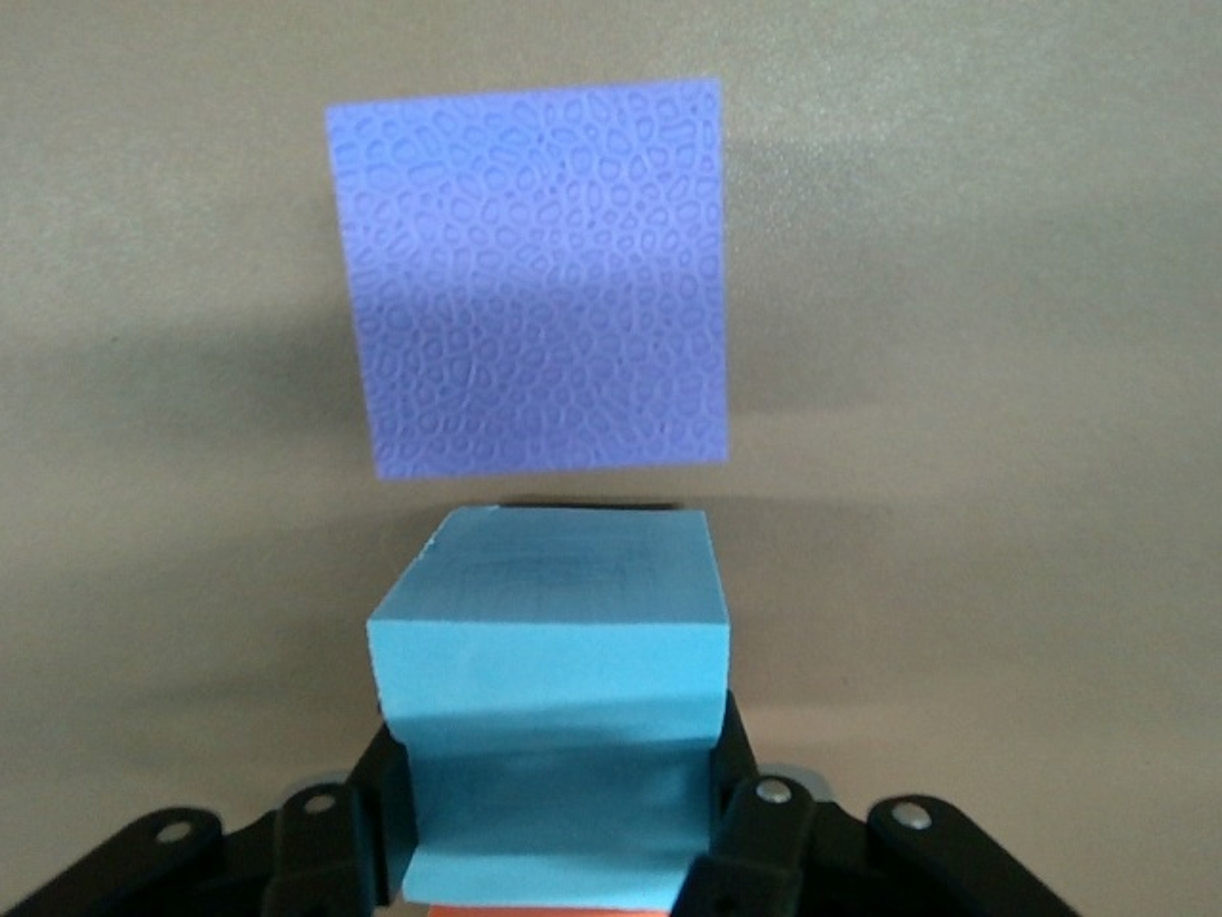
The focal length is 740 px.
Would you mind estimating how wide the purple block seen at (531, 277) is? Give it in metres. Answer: 0.085 metres
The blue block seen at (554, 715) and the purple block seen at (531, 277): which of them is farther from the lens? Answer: The purple block
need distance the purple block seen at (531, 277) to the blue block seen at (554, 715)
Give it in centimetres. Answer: 9.3 centimetres
